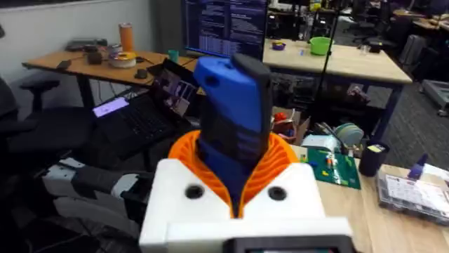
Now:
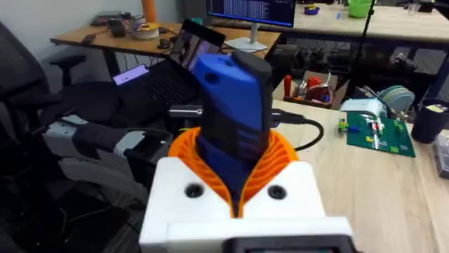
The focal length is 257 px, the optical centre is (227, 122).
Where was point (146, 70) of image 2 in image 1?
[126, 103]
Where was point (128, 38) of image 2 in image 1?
[104, 65]
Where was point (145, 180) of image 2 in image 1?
[138, 218]
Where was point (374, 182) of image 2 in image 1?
[328, 212]
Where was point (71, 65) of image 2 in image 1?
[43, 89]
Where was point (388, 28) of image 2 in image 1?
[344, 66]
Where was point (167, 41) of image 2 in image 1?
[144, 71]
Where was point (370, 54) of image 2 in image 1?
[330, 87]
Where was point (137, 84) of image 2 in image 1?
[117, 117]
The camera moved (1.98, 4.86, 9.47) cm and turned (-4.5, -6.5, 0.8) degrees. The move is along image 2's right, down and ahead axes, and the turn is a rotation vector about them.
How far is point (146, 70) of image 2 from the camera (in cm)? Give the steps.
Match in image 1: (126, 103)
Lens distortion: small
With the camera's turn undone = (126, 103) rotated by (4.5, 6.5, -0.8) degrees = (157, 85)
Parallax in y = 85 - 70 = 15 px
Pixels from centre = 85 - 122 = -37 px
Depth = (focal length * move down - pixels from centre * move ahead) / parallax = (257 * 4.86 - (-37) * 9.47) / 15 = (1249.02 - (-350.39)) / 15 = 1599.41 / 15 = 106.6 cm
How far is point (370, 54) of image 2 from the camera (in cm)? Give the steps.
Match in image 1: (330, 87)
Lens distortion: small
With the camera's turn undone = (330, 87) rotated by (4.5, 6.5, -0.8) degrees = (367, 62)
Parallax in y = 62 - 54 = 8 px, too small to triangulate
Depth ≈ 233.0 cm
